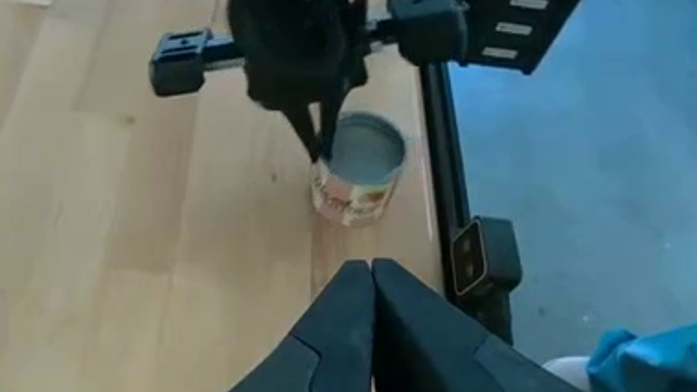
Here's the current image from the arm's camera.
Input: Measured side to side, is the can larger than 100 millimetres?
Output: no
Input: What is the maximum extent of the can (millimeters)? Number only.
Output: 82
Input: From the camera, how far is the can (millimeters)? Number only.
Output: 417
